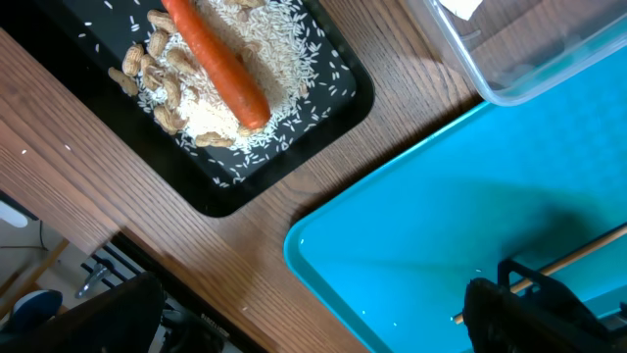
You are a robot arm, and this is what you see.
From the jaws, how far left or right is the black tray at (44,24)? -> left 8.3in
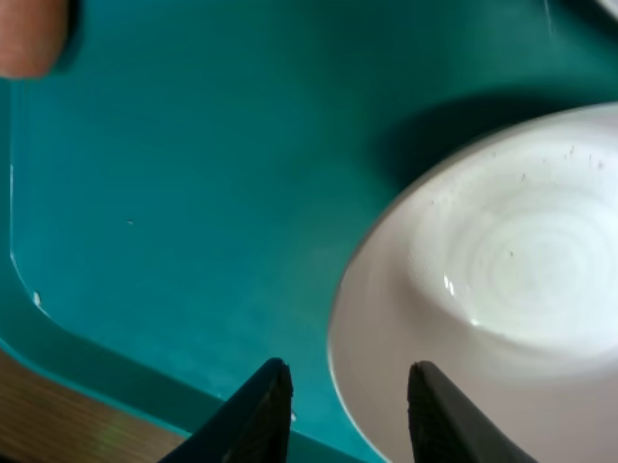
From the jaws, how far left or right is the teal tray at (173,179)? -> left 2.4in
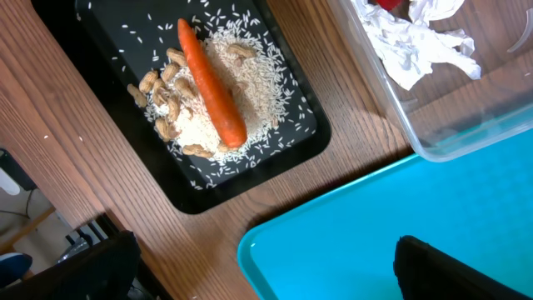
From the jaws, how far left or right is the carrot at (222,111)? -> left 1.7in
